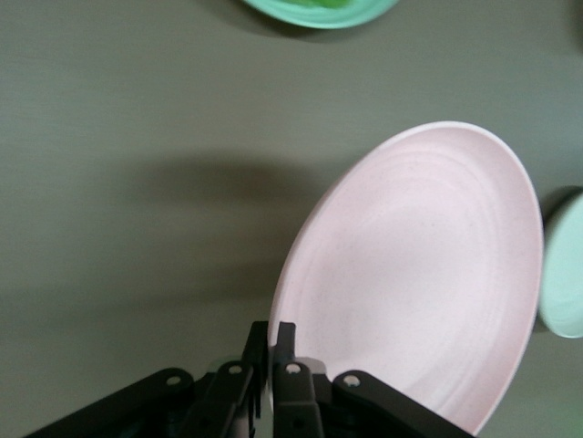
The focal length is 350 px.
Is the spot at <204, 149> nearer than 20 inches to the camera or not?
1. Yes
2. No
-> 1
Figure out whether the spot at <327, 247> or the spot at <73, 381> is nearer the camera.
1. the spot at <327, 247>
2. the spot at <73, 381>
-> 1
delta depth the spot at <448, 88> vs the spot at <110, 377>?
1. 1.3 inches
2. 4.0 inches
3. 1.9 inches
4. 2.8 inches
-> 4
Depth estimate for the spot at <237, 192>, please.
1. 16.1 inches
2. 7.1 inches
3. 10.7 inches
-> 3
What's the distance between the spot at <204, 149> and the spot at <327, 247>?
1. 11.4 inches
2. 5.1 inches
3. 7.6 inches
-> 2
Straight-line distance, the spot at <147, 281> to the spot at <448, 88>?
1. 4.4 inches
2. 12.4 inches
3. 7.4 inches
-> 2
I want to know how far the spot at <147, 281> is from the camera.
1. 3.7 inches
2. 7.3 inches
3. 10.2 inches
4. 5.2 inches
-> 3
